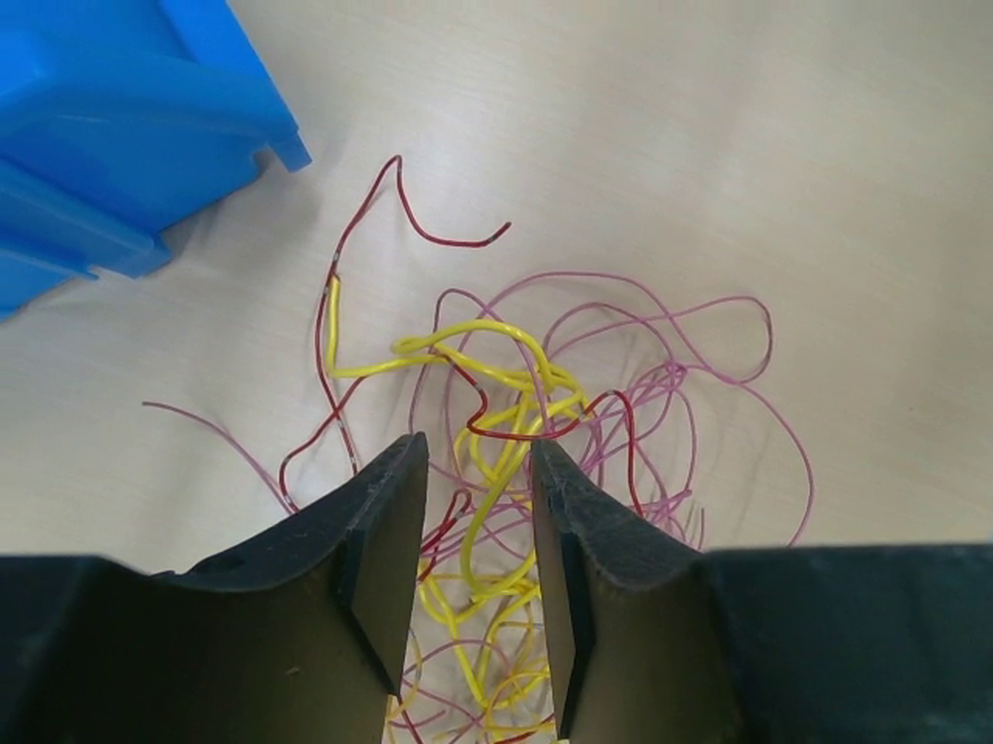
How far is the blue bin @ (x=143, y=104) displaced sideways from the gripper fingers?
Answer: left 69 mm
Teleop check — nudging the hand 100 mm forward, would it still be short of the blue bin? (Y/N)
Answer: N
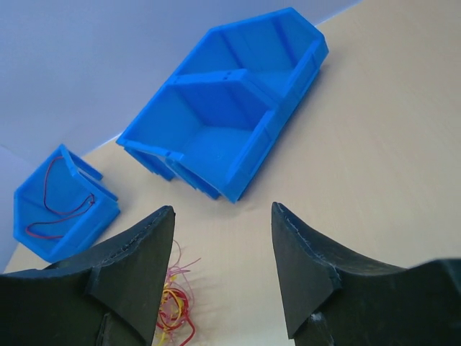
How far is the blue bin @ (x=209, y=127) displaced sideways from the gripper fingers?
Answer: left 38 mm
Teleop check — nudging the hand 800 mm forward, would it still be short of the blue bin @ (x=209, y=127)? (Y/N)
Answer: N
